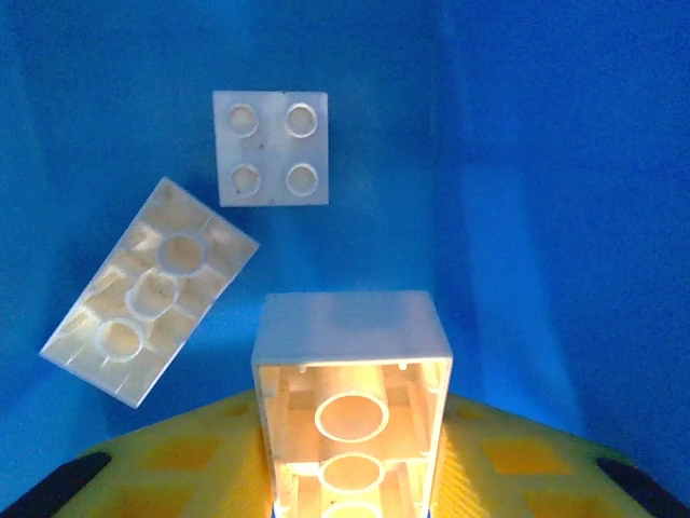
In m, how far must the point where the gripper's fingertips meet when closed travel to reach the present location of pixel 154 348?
0.068

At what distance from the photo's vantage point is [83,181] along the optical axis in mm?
131

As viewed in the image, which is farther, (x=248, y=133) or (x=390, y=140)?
(x=390, y=140)

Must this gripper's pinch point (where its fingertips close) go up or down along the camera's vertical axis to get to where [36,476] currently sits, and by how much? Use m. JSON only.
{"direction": "down", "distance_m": 0.025}

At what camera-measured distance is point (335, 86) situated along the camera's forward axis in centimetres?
13.5

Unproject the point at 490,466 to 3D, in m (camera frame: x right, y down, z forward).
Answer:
(0.021, 0.030, 0.061)

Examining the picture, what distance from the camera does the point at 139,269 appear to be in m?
0.122

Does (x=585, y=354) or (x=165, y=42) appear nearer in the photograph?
(x=585, y=354)

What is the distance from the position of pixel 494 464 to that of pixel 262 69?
0.404 ft

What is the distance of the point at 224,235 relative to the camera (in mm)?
121

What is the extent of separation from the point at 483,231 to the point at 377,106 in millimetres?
54

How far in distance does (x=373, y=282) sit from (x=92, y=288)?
3.52 inches

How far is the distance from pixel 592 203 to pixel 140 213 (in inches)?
4.37

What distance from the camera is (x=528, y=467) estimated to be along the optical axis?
0.203ft

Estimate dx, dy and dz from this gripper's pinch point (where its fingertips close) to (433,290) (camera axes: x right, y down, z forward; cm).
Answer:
(3.2, -2.2, 6.2)

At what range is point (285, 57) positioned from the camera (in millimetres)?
131

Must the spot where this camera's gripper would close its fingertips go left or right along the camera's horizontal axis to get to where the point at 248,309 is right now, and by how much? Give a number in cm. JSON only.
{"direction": "left", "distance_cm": 3.6}

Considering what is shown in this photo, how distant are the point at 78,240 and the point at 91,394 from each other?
5.4 centimetres

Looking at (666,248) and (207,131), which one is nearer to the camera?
(666,248)

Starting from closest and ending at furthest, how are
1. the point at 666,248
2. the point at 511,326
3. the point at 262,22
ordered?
1. the point at 666,248
2. the point at 511,326
3. the point at 262,22

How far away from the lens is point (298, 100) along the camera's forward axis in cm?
11.9

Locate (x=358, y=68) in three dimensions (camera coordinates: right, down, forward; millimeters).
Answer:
(4, -61, 134)

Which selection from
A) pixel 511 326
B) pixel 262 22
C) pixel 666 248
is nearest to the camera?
pixel 666 248

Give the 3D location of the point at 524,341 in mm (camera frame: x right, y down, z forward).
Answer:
(44, 20, 102)

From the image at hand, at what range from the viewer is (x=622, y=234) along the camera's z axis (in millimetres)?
71

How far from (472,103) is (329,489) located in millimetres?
105

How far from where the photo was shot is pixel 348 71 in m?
0.134
